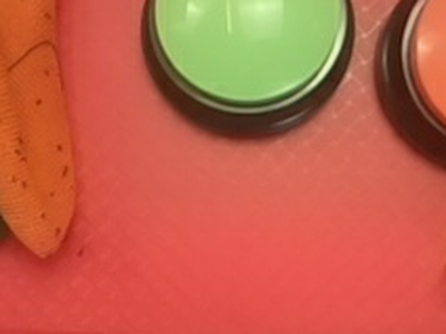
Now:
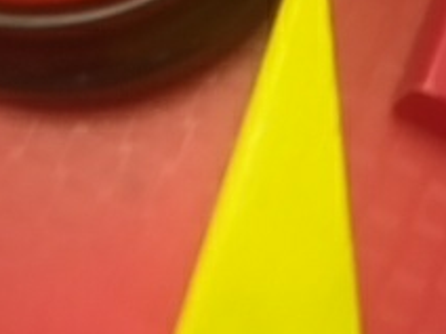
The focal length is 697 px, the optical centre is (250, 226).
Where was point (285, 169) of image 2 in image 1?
out of view
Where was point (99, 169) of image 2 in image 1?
[443, 193]
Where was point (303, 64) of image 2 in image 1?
out of view
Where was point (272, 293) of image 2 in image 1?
out of view
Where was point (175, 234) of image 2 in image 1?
out of view
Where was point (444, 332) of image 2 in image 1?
out of view
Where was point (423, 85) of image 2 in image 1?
out of view
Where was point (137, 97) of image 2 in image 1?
out of view
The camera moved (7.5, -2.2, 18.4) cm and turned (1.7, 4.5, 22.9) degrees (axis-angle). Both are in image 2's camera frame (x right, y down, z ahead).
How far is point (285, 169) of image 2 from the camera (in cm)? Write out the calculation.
Match in image 1: out of view, so can't triangulate
Depth ≈ 8.8 cm
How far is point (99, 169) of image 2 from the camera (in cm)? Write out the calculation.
Match in image 1: (443, 193)
Lens distortion: small
Without the rotation = (443, 193) rotated by (-1.7, -4.5, -22.9) degrees = (363, 153)
Disparity in x = 363 − 99 = 264 px
Pixels from centre = 363 − 250 = 113 px
Depth = (focal length × move right − pixels from centre × move ahead) / disparity = (697 × 7.5 − 113 × 18.4) / 264 = (5227.5 − 2079.2) / 264 = 3148.3 / 264 = 11.9 cm
